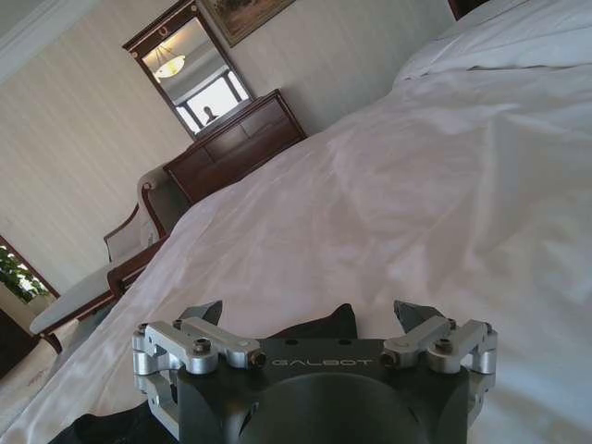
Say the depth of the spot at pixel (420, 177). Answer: Around 0.50 m.
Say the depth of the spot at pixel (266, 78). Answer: Around 3.22 m.
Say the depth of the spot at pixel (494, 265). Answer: Around 0.28 m.
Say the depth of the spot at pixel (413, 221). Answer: Around 0.42 m.
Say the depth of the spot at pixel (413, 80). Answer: Around 1.21 m.
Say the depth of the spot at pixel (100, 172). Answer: Around 3.54 m.
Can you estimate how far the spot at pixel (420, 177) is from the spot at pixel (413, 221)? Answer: Around 0.11 m.
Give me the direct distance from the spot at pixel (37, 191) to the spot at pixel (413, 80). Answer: Around 3.82 m.
